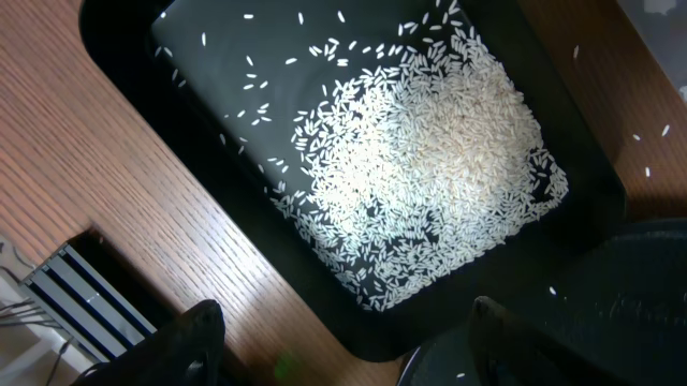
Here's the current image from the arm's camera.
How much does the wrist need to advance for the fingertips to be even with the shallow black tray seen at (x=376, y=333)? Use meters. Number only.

0.108

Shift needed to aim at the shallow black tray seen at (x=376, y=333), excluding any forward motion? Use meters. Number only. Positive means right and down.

(0.023, 0.126)

